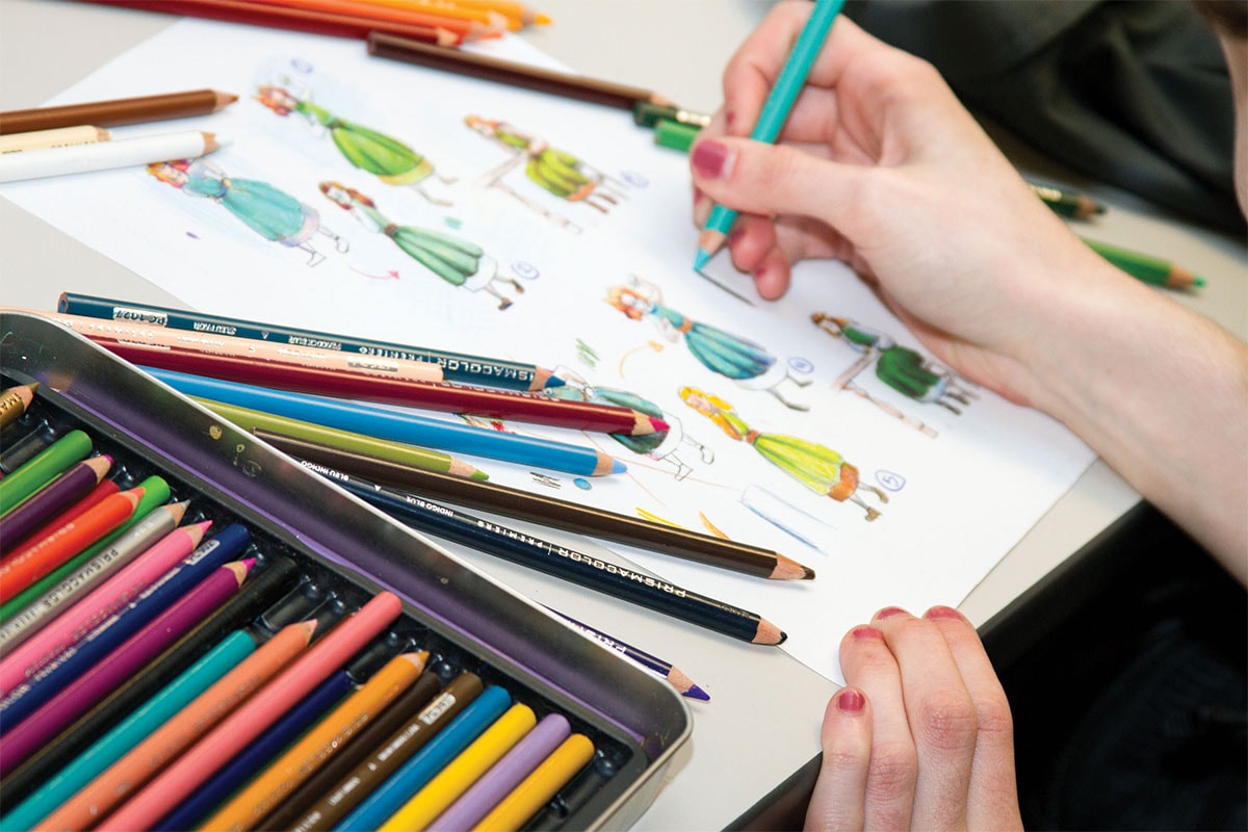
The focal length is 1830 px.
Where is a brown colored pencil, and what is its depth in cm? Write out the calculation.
Pixel: (547, 511)
Edges: (257, 436), (811, 575)
Size in the image = √((811 − 257)² + (575 − 436)²) = 571 px
Real size ≈ 15.5 cm
Depth = focal length × real size / size in the image = 1830 × 15.5 / 571 = 49.7 cm
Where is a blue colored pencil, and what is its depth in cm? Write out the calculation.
Pixel: (323, 341)
Edges: (61, 300), (563, 382)
Size in the image = √((563 − 61)² + (382 − 300)²) = 509 px
Real size ≈ 14.3 cm
Depth = focal length × real size / size in the image = 1830 × 14.3 / 509 = 51.4 cm
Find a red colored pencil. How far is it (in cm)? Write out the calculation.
Pixel: (395, 391)
Edges: (96, 341), (666, 425)
Size in the image = √((666 − 96)² + (425 − 341)²) = 576 px
Real size ≈ 16.1 cm
Depth = focal length × real size / size in the image = 1830 × 16.1 / 576 = 51.2 cm
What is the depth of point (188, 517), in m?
0.451
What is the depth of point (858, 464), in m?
0.549
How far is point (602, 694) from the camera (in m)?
0.431
